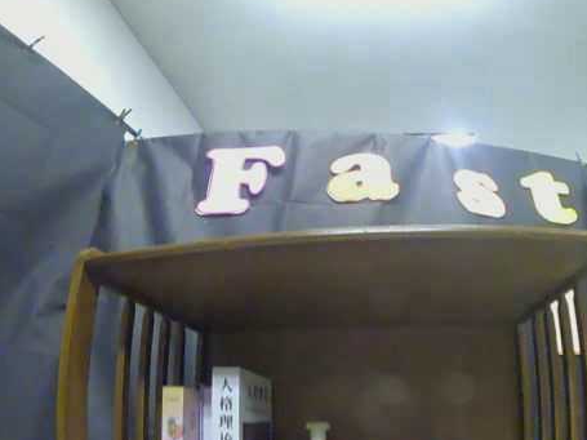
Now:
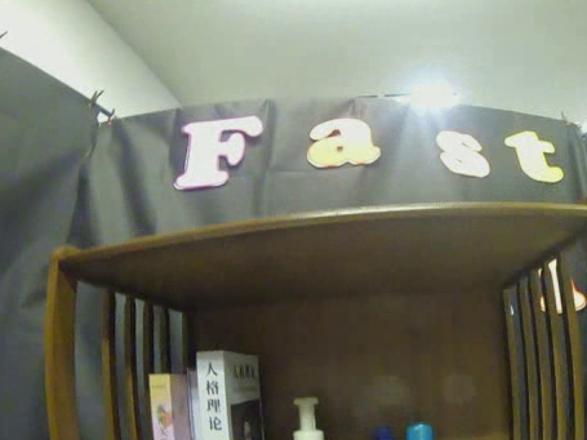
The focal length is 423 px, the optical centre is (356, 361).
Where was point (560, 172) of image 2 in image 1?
[574, 213]
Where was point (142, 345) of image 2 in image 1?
[157, 359]
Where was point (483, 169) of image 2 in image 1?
[498, 209]
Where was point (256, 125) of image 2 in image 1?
[278, 155]
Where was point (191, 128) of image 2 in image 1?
[215, 154]
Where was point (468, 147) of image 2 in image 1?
[485, 187]
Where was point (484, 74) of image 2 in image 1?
[502, 114]
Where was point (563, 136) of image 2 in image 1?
[577, 177]
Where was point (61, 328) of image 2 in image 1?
[79, 330]
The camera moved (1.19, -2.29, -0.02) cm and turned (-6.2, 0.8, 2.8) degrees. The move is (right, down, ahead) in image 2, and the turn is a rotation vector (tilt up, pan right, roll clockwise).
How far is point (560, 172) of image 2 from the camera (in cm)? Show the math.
Same point in image 1: (574, 213)
Lens distortion: too large to triangulate
Estimated depth ≈ 131.4 cm
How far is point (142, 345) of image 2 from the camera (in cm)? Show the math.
Same point in image 1: (157, 359)
Lens distortion: too large to triangulate
Estimated depth ≈ 53.7 cm
